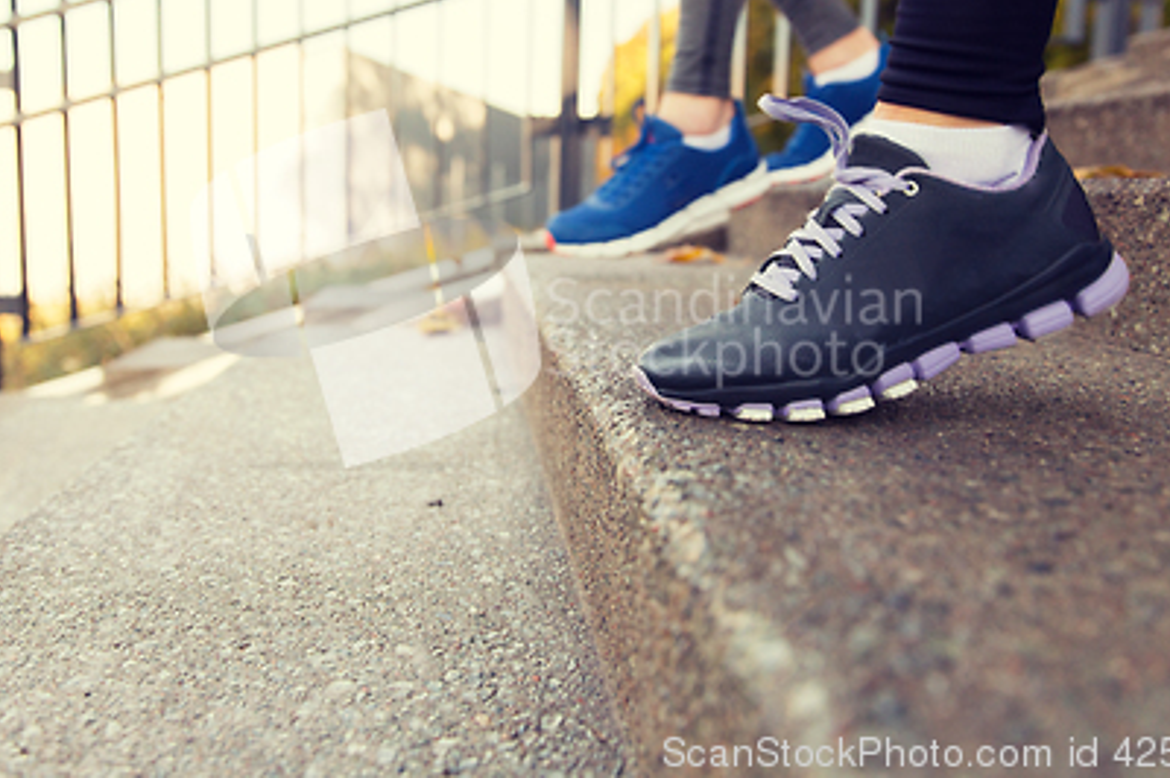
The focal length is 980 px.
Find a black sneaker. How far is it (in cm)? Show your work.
Position in the image: (893, 285)
Endpoints: (642, 384), (1086, 209)
Span in the image = sqrt((1086 - 642)^2 + (384 - 209)^2) = 477 px
Real span: about 24.6 cm
Distance = focal length * real span / span in the image = 980 * 24.6 / 477 = 50.5 cm
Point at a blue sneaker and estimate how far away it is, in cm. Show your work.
Position in the image: (662, 191)
Endpoints: (554, 241), (759, 150)
Span in the image = sqrt((759 - 554)^2 + (241 - 150)^2) = 224 px
Real span: about 21.6 cm
Distance = focal length * real span / span in the image = 980 * 21.6 / 224 = 94.5 cm
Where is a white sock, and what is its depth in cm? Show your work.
Position in the image: (960, 150)
Endpoints: (858, 130), (1022, 159)
Span in the image = sqrt((1022 - 858)^2 + (159 - 130)^2) = 167 px
Real span: about 8.8 cm
Distance = focal length * real span / span in the image = 980 * 8.8 / 167 = 51.6 cm
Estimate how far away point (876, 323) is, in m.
0.49
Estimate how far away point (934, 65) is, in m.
0.52
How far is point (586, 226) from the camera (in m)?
0.95
